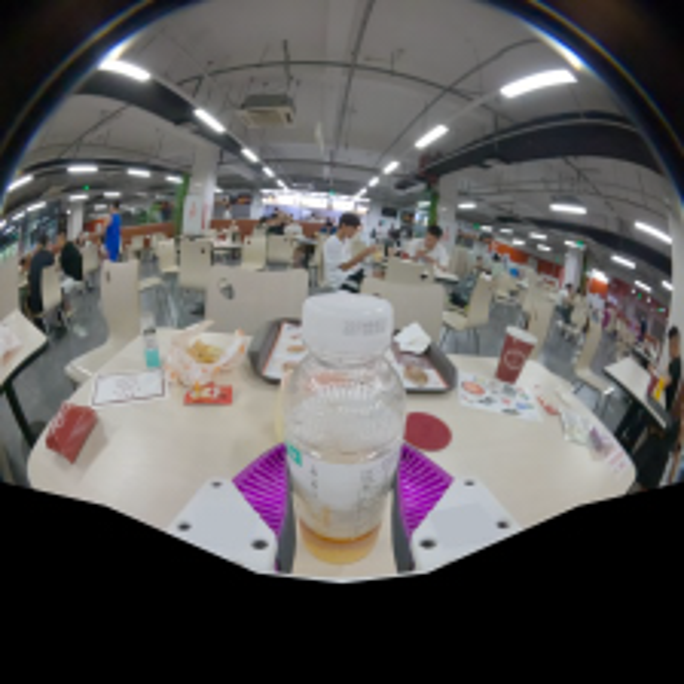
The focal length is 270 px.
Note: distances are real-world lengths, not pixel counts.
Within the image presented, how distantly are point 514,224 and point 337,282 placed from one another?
270.10 inches

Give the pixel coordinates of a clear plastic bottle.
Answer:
[343, 429]

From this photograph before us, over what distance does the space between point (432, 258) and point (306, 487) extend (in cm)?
293.0

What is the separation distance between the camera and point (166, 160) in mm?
4808

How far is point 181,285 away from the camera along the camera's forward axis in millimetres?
2020

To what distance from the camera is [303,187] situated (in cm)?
704.7

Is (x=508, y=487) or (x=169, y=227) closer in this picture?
(x=508, y=487)

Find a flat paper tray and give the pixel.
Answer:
(126, 386)

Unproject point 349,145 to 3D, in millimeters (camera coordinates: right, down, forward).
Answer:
(178, -4830, 5261)

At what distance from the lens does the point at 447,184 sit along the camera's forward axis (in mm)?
5855

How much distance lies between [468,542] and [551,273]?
28.148 ft

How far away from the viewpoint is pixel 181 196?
5.550 metres

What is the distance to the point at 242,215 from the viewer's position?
697.2 cm

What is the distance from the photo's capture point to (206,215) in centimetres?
593.0

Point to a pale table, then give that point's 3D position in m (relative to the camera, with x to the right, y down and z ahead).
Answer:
(184, 459), at (-0.200, 0.150, 0.270)

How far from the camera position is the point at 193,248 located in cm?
190.8

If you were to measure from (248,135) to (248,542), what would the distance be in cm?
716.0

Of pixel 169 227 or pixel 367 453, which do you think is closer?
pixel 367 453

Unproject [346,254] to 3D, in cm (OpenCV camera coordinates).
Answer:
(4.2, -86.6, 259.3)

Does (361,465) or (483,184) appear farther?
(483,184)

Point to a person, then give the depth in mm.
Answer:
[349,251], 2616 mm
